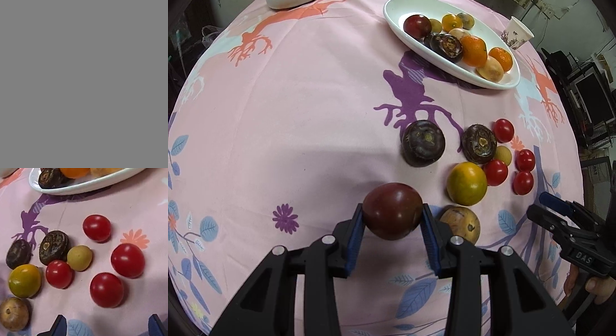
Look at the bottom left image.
Range to the red cherry tomato at x=106, y=289?
13.0 centimeters
Estimate, in the real 3D scene, the distance from the red cherry tomato at x=106, y=289 to the point at x=71, y=184.
18.9 centimeters
How much further from the camera does the point at x=44, y=308 appear to be than the point at x=132, y=291?
3.3 centimeters
Depth reading at the point at x=21, y=219?
27.6 centimeters
From the camera's point of view, is the point at x=100, y=302 or the point at x=25, y=189 farther away?
the point at x=25, y=189
What's farther from the viewpoint: the point at x=71, y=184 or the point at x=113, y=273?
the point at x=71, y=184
If you stretched a string from the point at x=21, y=219 straight to the point at x=132, y=291, how long would it be?
22.9 centimeters
